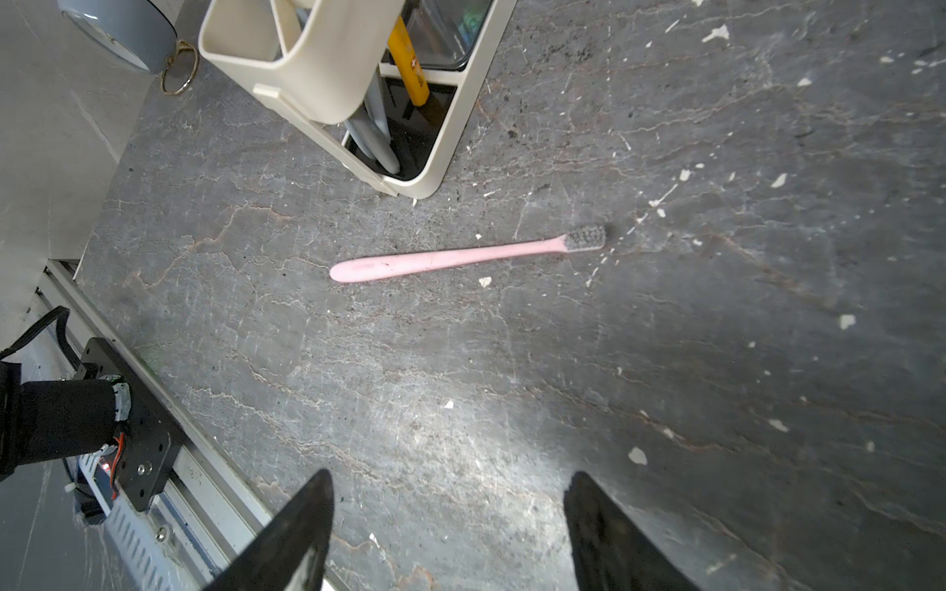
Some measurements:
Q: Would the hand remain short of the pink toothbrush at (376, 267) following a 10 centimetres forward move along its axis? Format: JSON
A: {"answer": true}
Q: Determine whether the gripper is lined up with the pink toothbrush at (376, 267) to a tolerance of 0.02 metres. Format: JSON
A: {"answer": false}
